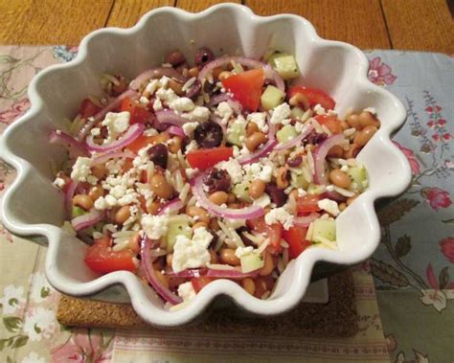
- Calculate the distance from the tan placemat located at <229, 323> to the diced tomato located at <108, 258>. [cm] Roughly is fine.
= 9
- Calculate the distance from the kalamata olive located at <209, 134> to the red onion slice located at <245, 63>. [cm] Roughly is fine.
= 7
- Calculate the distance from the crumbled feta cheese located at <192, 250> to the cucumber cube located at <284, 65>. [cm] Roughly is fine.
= 16
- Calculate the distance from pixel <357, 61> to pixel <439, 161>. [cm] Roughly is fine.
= 12
